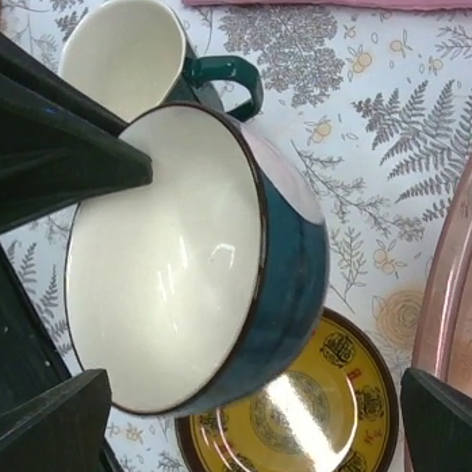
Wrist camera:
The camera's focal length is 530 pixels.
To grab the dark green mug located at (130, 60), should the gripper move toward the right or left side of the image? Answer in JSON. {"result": "left"}
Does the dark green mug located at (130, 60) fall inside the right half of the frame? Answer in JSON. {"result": "no"}
